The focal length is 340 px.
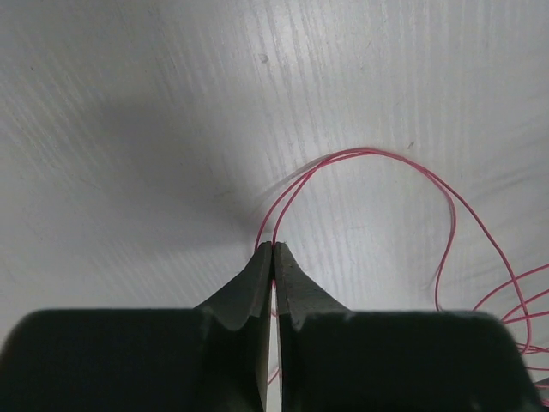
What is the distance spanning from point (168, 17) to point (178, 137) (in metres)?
0.04

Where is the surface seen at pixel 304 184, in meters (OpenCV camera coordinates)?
(0.012, -0.012, 0.147)

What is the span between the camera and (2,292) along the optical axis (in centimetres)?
14.4

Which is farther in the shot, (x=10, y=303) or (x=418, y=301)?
(x=418, y=301)

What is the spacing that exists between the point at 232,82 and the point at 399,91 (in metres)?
0.07

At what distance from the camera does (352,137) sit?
14.1 cm

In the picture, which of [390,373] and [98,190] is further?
[98,190]

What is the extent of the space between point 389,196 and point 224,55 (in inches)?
3.75

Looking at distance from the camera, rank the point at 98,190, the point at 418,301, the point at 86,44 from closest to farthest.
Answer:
the point at 86,44, the point at 98,190, the point at 418,301

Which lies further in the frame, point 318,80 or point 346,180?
point 346,180

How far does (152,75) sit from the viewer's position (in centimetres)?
11.6

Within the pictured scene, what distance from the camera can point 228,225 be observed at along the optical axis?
0.15m

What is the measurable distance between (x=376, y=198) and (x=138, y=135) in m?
0.11

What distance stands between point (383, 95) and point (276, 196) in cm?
6.0

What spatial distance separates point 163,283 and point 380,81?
0.426 feet

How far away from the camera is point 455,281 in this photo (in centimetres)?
19.8

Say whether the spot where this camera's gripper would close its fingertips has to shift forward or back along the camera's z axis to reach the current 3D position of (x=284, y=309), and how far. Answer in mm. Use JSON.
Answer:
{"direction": "back", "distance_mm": 70}

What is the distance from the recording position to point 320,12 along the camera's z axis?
0.12 metres

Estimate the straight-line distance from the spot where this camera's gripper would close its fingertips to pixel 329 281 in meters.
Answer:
0.05

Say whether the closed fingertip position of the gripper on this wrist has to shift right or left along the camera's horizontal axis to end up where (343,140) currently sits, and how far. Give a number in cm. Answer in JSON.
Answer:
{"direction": "right", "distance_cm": 3.0}

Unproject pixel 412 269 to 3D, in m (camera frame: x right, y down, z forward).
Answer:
(0.075, 0.032, 0.185)

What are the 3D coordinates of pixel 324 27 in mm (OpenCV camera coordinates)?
(17, -65, 119)

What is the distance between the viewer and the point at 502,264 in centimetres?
19.9

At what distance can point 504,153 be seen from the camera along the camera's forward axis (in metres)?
0.16

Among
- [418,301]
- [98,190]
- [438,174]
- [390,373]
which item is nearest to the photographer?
[390,373]

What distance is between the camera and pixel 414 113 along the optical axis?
14.1 cm

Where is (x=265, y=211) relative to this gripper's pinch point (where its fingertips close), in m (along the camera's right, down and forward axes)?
(-0.003, -0.017, 0.001)
